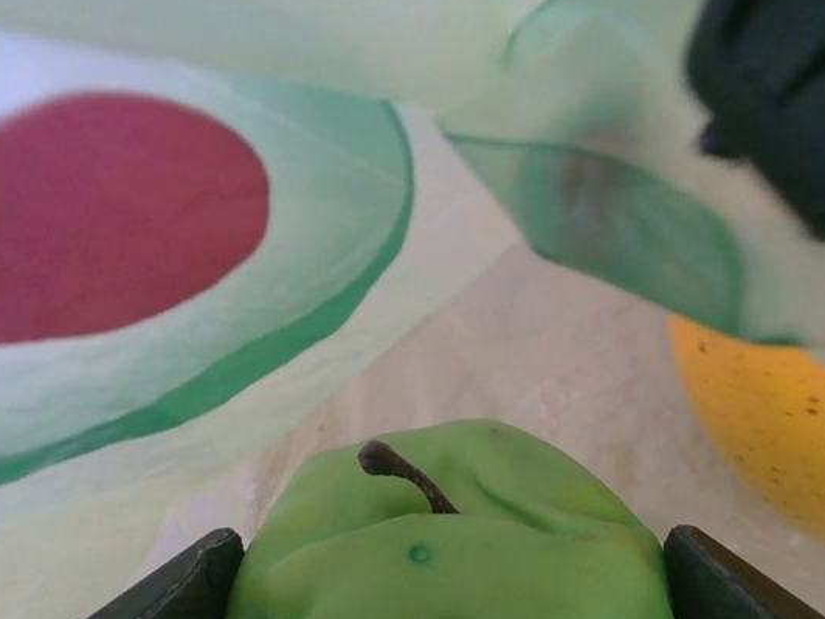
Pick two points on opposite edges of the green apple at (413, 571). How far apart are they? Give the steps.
Actual size ≈ 5.9 cm
Opposite edges: (241, 571), (664, 571)
Size in the image = 664 − 241 = 423 px
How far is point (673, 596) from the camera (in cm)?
8.8
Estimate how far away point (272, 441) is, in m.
0.200
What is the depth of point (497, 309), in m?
0.194
